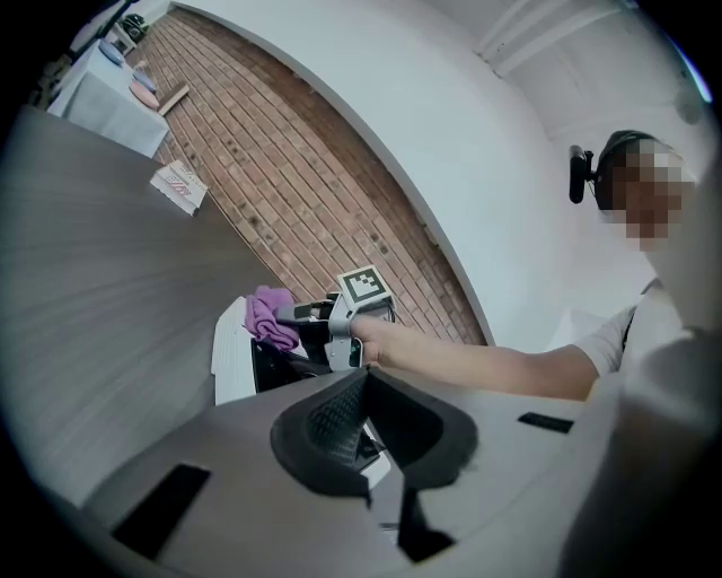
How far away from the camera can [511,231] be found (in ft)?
2.451

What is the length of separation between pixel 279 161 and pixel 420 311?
982 mm

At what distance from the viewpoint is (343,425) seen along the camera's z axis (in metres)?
0.077

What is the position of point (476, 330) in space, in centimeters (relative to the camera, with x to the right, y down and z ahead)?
(75.9, 29.7, 101.3)

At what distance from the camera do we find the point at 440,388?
0.075 metres

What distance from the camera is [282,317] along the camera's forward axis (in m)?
0.251

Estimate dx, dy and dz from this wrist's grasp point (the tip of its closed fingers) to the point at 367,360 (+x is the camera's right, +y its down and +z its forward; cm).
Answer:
(-0.3, 5.5, 12.7)

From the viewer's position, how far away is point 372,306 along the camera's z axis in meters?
0.251

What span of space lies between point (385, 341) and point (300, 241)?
600mm

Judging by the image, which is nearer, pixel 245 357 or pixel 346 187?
pixel 245 357

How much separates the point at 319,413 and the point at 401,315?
0.825m

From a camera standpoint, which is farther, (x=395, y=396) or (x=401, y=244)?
(x=401, y=244)

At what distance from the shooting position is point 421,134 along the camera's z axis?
1.843ft

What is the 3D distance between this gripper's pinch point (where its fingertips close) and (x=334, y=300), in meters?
0.152

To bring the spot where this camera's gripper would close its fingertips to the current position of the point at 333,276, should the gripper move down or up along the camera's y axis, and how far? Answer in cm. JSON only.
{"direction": "up", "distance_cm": 9.8}

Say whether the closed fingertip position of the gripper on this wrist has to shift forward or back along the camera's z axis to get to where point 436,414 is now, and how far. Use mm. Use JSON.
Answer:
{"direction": "back", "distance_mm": 54}

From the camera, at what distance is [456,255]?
710 mm

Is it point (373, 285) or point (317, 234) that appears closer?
point (373, 285)

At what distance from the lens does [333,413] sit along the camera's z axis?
7.1 centimetres

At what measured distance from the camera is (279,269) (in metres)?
0.685

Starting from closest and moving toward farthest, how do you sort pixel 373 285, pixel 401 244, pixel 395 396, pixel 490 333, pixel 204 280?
pixel 395 396 < pixel 373 285 < pixel 204 280 < pixel 401 244 < pixel 490 333

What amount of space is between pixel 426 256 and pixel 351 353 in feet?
2.370

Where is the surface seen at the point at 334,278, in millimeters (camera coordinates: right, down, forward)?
(-129, -35, 746)

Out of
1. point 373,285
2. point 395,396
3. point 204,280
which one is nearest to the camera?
point 395,396

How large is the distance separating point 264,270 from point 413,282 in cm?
67.9

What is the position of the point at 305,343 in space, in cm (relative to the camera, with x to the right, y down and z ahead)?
(-10.1, 10.0, 27.9)

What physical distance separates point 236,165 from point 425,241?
95.5 cm
